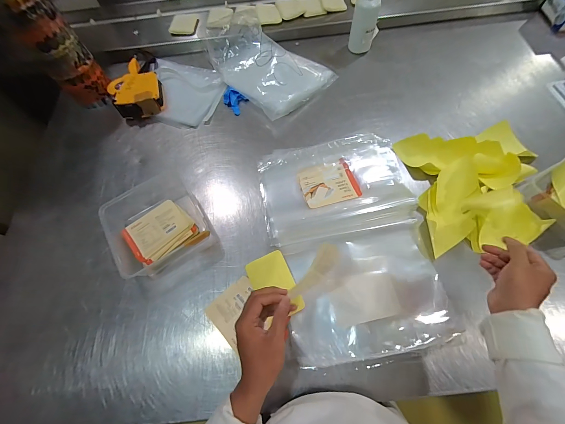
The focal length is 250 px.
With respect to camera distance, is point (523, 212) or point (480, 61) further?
point (480, 61)

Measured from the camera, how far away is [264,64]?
0.729 m

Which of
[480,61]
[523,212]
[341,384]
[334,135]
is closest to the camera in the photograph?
[341,384]

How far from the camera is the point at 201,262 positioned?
55.8cm

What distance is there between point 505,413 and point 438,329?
16.8 cm

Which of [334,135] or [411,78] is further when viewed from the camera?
[411,78]

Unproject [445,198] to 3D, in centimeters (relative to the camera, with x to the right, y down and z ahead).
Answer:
(37.6, -3.2, 57.7)

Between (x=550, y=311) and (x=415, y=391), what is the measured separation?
31.2cm

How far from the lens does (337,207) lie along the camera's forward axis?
0.577 metres

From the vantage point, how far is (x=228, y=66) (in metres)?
0.746

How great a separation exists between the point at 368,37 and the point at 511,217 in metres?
0.633

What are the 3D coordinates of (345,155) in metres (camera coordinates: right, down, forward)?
(0.159, -0.144, 0.632)

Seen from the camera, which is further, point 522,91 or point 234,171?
point 522,91

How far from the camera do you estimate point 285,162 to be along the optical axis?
24.34 inches

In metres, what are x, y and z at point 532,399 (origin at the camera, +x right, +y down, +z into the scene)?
(0.286, 0.214, 0.286)

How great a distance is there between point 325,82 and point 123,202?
0.642 m

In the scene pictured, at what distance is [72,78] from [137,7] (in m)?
0.459

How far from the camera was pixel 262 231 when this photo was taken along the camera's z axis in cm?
58.1

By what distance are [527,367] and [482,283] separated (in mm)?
237

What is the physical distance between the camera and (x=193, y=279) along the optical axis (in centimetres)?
54.2

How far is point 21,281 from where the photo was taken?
65.7 cm

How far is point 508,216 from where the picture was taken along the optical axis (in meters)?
0.526

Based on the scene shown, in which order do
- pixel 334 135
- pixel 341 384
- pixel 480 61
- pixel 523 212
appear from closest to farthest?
pixel 341 384 < pixel 523 212 < pixel 334 135 < pixel 480 61
